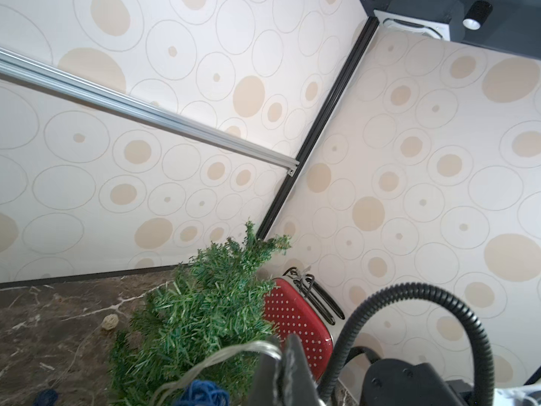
Estimate depth: the surface at (20, 45).

40.9 centimetres

Work out whether the surface at (169, 26) or the surface at (287, 233) is the more distant one.

the surface at (287, 233)

Say the depth of the surface at (207, 59).

58.7 centimetres

